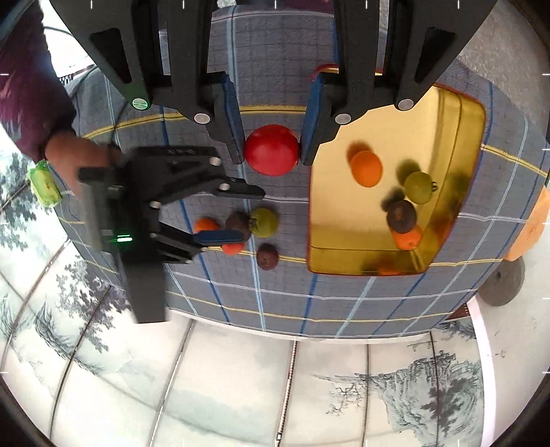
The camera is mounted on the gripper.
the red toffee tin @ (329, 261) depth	27.3 cm
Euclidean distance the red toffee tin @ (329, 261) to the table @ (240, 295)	23.8 cm
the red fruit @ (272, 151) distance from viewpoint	10.4 cm
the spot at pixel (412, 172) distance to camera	20.5 cm
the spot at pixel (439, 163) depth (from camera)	18.8 cm
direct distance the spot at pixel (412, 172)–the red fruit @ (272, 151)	19.2 cm
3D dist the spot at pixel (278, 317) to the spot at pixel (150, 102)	50.2 cm
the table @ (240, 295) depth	42.5 cm
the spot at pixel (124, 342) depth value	65.9 cm
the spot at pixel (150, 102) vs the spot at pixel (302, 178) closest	The spot at pixel (150, 102)
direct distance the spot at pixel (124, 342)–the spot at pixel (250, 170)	101.7 cm
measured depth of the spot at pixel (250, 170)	24.2 cm
